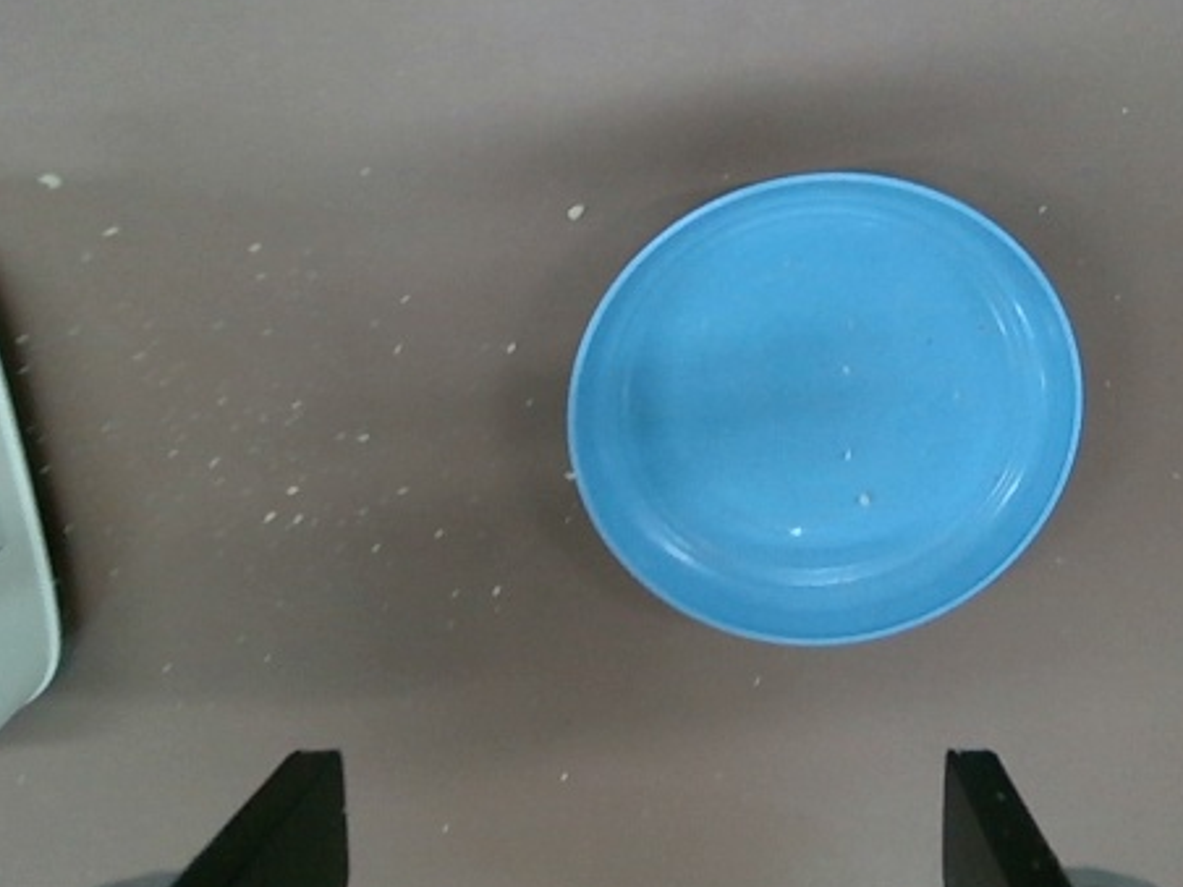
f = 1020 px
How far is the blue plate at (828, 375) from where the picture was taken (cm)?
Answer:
40.6 centimeters or so.
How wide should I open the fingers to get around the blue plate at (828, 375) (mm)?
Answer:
About 199 millimeters.
